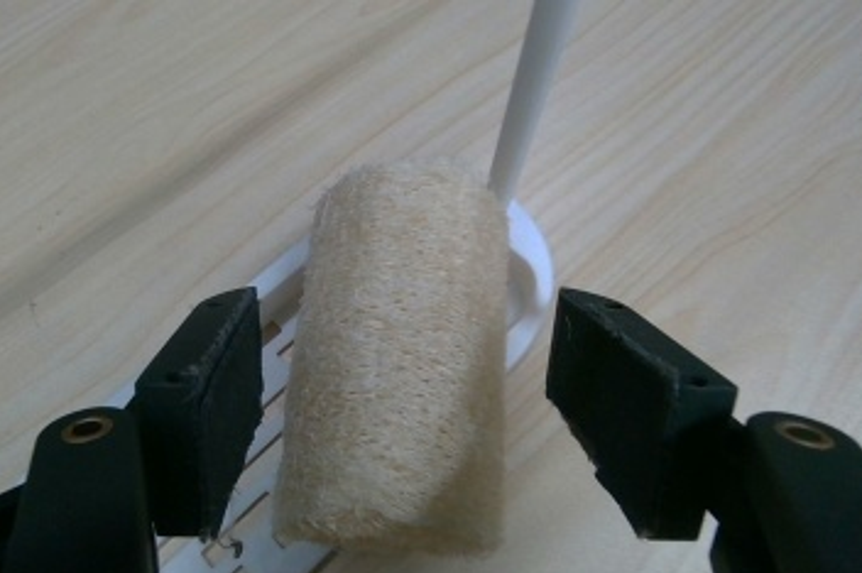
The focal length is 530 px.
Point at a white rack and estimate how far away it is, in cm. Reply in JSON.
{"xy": [530, 263], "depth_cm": 14.6}
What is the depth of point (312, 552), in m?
0.132
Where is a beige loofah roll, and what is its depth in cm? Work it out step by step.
Location: (397, 368)
Edge pixels: (388, 548), (402, 164)
Size in pixels = sqrt((402 - 388)**2 + (548 - 164)**2) = 384 px
Real size ~ 7.5 cm
Distance = focal length * real size / size in pixels = 530 * 7.5 / 384 = 10.4 cm
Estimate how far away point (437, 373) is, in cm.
9.9
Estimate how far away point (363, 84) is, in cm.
19.4
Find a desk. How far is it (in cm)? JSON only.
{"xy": [25, 148], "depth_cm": 19.0}
